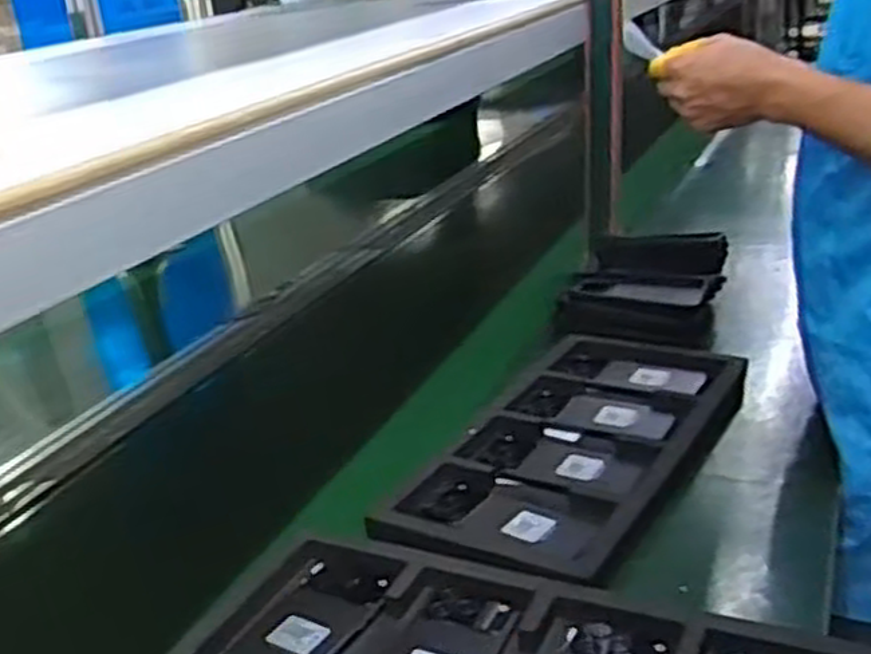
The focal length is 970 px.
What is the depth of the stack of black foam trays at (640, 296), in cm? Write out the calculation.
Edge pixels: (567, 288), (723, 286)
Actual span ≈ 21.0 cm
Span in the image = √((723 - 567)² + (288 - 286)²) = 156 px
Depth = focal length × actual span / span in the image = 970 × 21.0 / 156 = 130.6 cm
